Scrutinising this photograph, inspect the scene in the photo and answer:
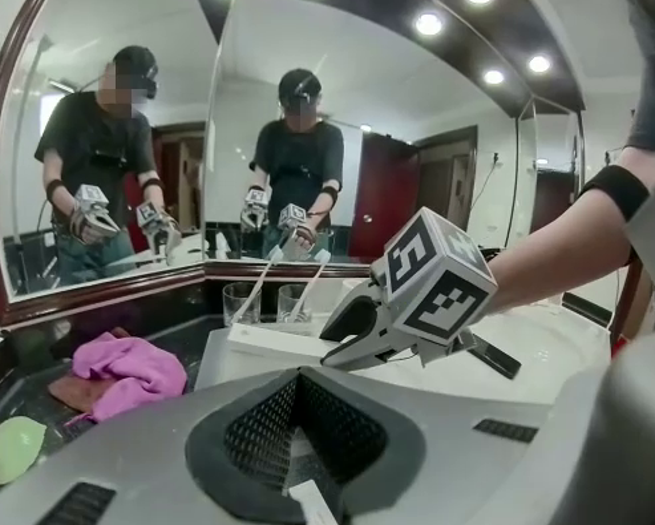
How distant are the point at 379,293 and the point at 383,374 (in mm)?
200

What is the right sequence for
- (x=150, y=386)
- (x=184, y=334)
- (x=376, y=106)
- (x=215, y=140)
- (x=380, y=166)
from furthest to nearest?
1. (x=380, y=166)
2. (x=376, y=106)
3. (x=215, y=140)
4. (x=184, y=334)
5. (x=150, y=386)

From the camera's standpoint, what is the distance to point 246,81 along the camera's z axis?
127.9cm

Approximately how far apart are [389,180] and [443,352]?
213.8cm

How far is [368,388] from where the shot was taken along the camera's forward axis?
0.243 ft

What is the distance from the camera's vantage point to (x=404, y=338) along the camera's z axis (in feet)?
0.56

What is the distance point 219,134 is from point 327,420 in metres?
1.92

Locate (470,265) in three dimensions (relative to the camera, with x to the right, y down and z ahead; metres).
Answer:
(0.102, 0.002, 0.131)

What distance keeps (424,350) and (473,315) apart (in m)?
0.05

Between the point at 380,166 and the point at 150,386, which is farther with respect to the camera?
the point at 380,166

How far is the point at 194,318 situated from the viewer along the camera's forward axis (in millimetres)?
369

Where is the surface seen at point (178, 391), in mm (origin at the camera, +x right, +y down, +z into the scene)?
(-189, 172, 190)

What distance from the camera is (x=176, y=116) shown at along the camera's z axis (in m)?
1.45

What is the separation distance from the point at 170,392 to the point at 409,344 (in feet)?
0.92

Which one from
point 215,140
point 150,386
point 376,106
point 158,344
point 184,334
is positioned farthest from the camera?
point 376,106

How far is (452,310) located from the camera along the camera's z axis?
0.14 m

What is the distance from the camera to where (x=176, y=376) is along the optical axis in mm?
207

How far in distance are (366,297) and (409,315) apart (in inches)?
3.84

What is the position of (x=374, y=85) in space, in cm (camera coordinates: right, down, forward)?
(42.6, -142.7, 133.1)

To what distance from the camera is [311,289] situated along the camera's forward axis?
16.92 inches

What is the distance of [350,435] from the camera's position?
0.203ft

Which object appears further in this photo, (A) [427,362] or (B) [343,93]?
(B) [343,93]

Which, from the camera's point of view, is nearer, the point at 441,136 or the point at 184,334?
the point at 184,334
